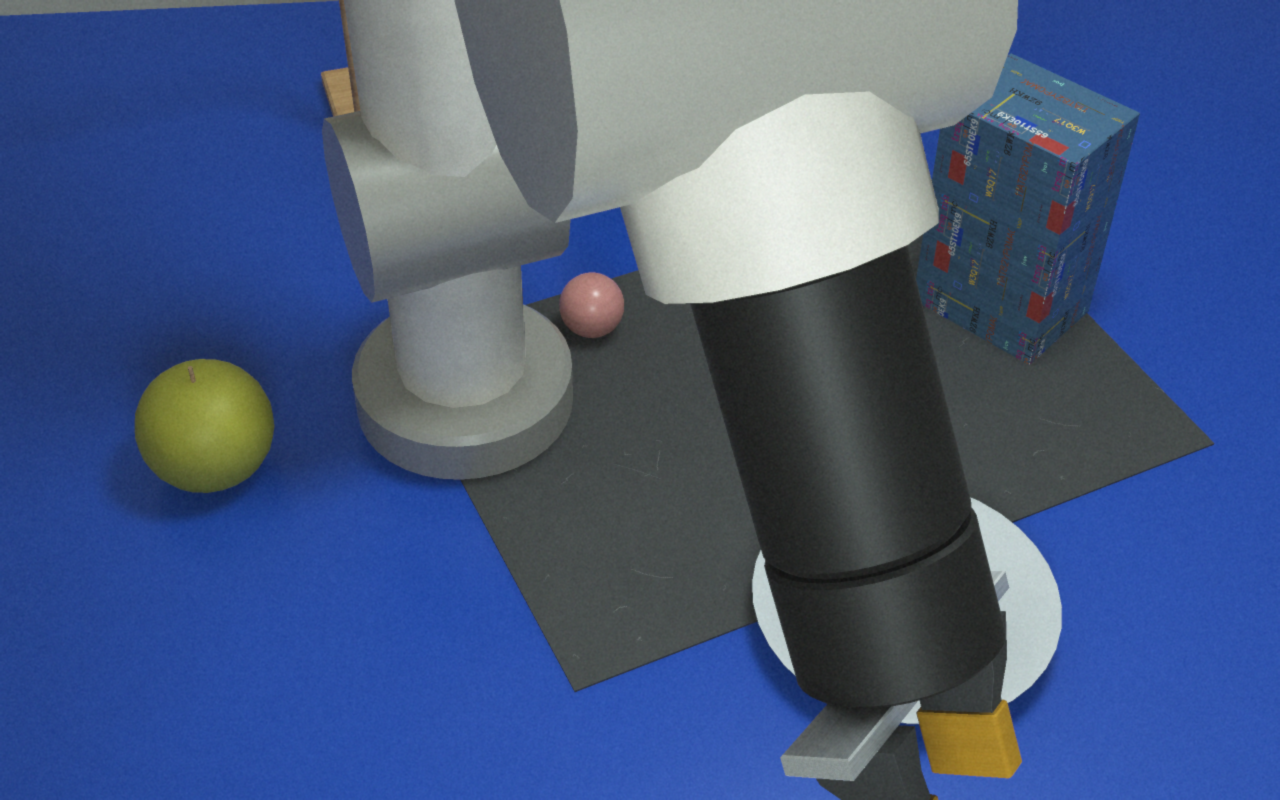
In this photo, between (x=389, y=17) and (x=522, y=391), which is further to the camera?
(x=522, y=391)

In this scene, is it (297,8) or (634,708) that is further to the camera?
(297,8)

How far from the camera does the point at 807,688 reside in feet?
1.431

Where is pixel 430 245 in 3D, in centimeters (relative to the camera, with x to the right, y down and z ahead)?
(-10.5, -7.7, 85.1)

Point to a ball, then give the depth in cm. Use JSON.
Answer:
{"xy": [591, 305], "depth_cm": 101.8}

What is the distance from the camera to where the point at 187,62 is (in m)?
1.256

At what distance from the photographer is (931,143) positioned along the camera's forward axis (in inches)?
46.89

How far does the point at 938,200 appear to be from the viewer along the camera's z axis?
1010 mm

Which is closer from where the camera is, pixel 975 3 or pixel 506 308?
pixel 975 3

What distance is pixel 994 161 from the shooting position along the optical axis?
0.962 metres

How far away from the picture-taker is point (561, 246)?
889mm

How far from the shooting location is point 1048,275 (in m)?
0.980

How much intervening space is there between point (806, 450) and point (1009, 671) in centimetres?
49.1

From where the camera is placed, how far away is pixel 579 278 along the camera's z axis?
3.372 ft

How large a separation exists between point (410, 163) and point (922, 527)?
0.489 m

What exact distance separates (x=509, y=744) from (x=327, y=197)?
45.6 cm

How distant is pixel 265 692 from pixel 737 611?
0.247 metres

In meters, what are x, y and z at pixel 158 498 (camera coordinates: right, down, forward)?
(-0.271, 0.055, 0.954)
